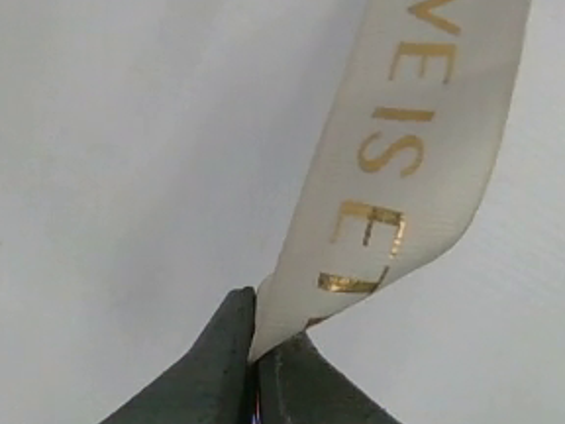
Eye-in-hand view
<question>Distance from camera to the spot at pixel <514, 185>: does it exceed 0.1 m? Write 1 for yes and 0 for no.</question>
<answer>1</answer>
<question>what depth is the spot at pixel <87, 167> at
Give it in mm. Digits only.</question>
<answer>283</answer>
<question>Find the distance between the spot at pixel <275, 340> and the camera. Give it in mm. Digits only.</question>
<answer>111</answer>
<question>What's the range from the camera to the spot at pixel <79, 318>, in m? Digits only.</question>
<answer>0.308</answer>
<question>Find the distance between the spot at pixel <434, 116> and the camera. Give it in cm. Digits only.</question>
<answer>10.5</answer>
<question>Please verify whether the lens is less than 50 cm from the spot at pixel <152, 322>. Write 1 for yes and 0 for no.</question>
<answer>1</answer>
